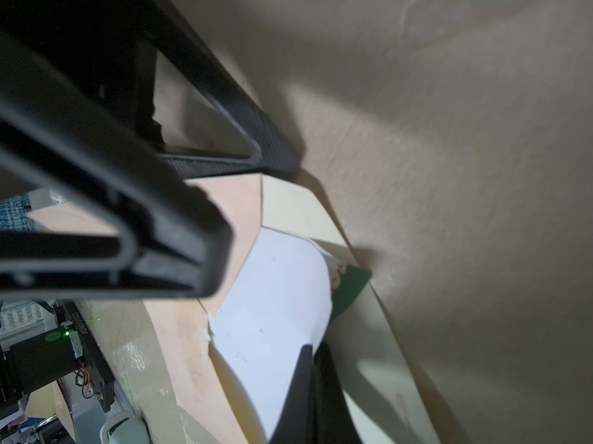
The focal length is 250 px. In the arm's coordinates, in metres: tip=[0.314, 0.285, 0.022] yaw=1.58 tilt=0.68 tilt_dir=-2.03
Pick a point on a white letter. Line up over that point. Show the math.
White letter: at (270, 307)
Going straight down, the gripper lands at: (319, 353)
Gap right in the picture ≈ -0.021 m
Gap up in the picture ≈ 0.015 m
Picture right, in the arm's axes = (cos(yaw), sin(yaw)) = (cos(1.58), sin(1.58)) = (-0.009, 1.000)
Picture up, in the arm's axes = (-sin(yaw), cos(yaw)) = (-1.000, -0.009)
Move = gap right × picture right + gap up × picture up = -0.021 × (-0.009, 1.000) + 0.015 × (-1.000, -0.009) = (-0.015, -0.021) m
Target = tip + move = (0.314, 0.285) + (-0.015, -0.021) = (0.299, 0.264) m
Length of the move = √((-0.015)² + (-0.021)²) = 0.026 m
Lined up to begin with (within 0.02 m)? 0.026 ≥ 0.02, so no
